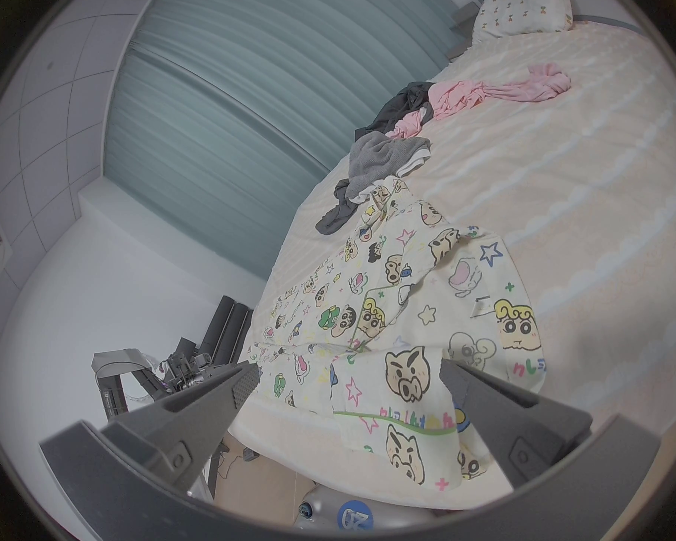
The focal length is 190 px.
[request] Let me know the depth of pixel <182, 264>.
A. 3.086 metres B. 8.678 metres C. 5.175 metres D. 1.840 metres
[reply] D. 1.840 metres
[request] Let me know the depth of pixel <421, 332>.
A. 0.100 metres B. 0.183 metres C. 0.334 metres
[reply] B. 0.183 metres
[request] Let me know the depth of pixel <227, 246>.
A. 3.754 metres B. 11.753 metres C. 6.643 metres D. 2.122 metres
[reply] D. 2.122 metres
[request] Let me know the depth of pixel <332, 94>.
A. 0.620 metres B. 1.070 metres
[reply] B. 1.070 metres
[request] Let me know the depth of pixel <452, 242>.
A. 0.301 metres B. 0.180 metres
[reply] B. 0.180 metres
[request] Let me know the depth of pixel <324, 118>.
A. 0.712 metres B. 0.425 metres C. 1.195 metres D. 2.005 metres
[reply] C. 1.195 metres
